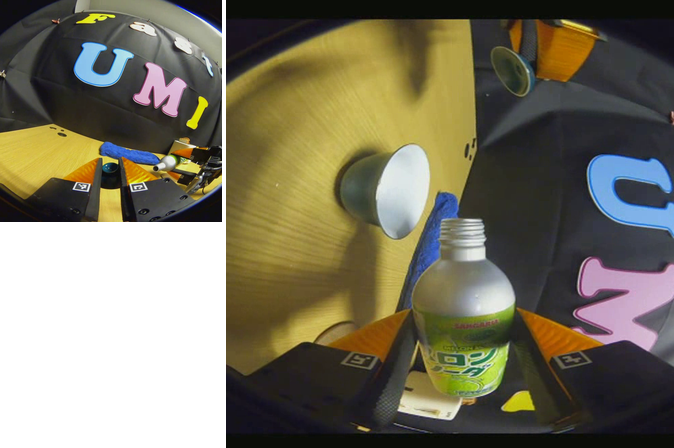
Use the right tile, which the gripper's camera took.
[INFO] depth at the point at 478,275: 0.111 meters
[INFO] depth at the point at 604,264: 0.352 meters
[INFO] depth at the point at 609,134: 0.386 meters
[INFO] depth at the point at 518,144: 0.573 meters
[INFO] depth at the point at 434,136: 0.279 meters
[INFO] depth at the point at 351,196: 0.121 meters
